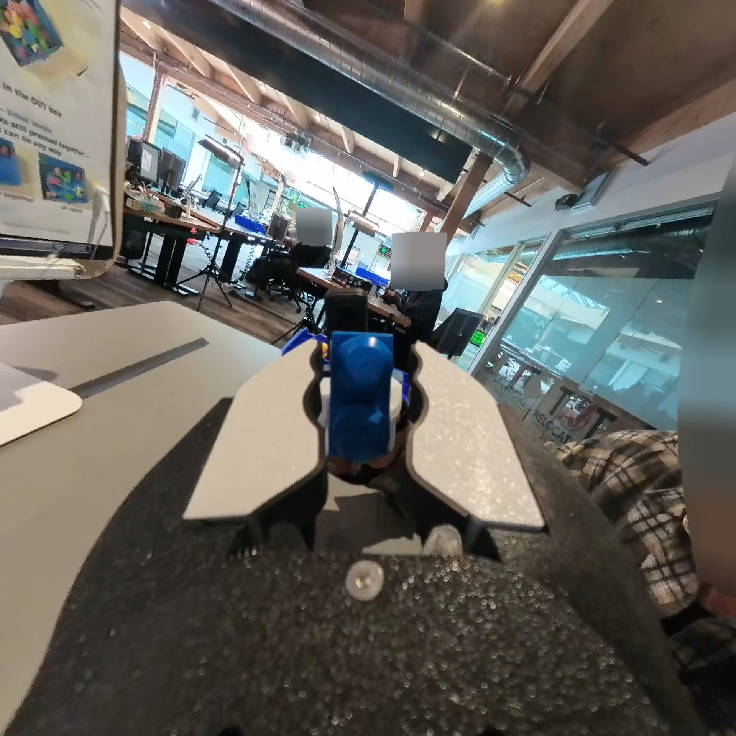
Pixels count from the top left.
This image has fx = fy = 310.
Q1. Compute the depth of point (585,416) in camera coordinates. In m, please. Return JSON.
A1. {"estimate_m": 2.59}

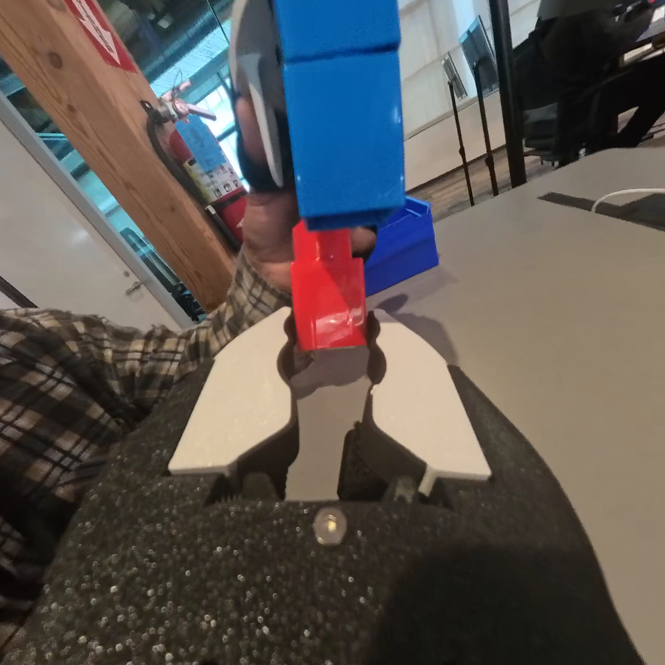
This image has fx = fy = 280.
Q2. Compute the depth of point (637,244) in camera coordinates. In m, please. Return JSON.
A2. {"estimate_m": 0.31}

